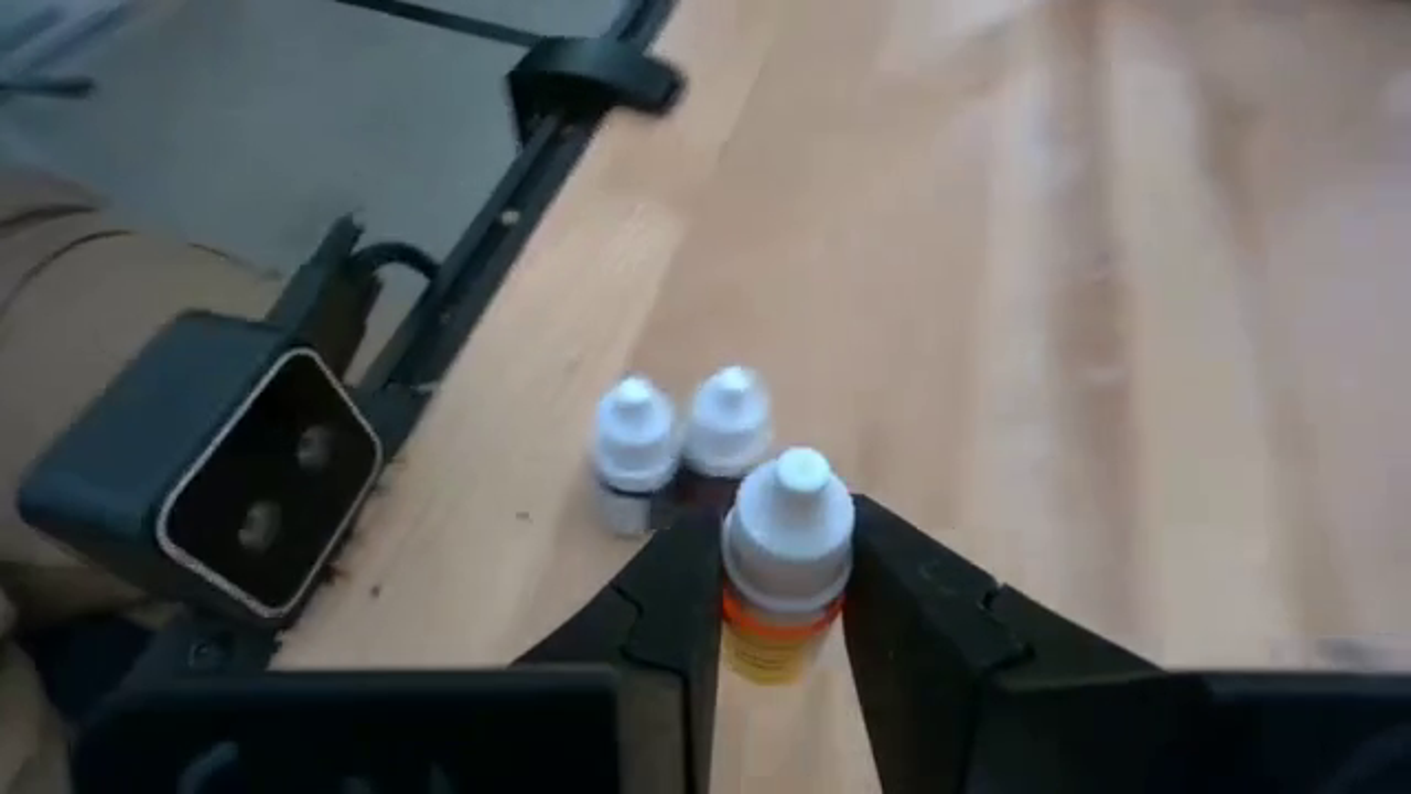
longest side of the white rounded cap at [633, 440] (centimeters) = 2.2
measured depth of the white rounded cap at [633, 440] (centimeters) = 13.4
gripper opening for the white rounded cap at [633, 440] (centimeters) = 1.5
